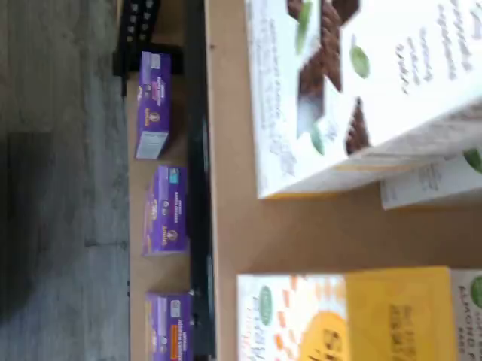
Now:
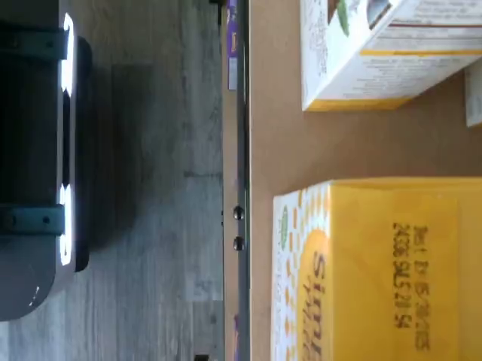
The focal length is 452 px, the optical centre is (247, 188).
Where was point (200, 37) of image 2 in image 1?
[104, 106]
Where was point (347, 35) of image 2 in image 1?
[322, 154]
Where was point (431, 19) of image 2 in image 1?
[393, 152]
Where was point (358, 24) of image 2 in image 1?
[335, 149]
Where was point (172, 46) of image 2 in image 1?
[73, 114]
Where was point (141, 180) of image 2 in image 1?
[36, 251]
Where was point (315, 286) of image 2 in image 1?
[327, 357]
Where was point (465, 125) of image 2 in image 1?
[382, 208]
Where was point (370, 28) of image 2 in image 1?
[348, 155]
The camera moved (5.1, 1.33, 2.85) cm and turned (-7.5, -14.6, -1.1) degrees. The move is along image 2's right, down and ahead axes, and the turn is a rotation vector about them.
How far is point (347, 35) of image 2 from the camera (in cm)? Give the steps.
In image 1: (322, 154)
Lens distortion: small
With the camera's turn undone = (322, 154) rotated by (7.5, 14.6, 1.1) degrees = (453, 91)
Shift in x = 453 − 347 = 106 px
Pixels from centre = 453 − 247 = 206 px
Depth = (focal length × move right − pixels from centre × move ahead) ÷ shift = (452 × 5.1 − 206 × 2.85) ÷ 106 = (2305.2 − 587.1) ÷ 106 = 1718.1 ÷ 106 = 16.2 cm
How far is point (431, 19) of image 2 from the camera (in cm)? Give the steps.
In image 1: (393, 152)
Lens distortion: small
With the camera's turn undone = (393, 152) rotated by (7.5, 14.6, 1.1) degrees = (541, 87)
Shift in x = 541 − 431 = 110 px
Pixels from centre = 541 − 247 = 294 px
Depth = (focal length × move right − pixels from centre × move ahead) ÷ shift = (452 × 5.1 − 294 × 2.85) ÷ 110 = (2305.2 − 837.9) ÷ 110 = 1467.3 ÷ 110 = 13.3 cm
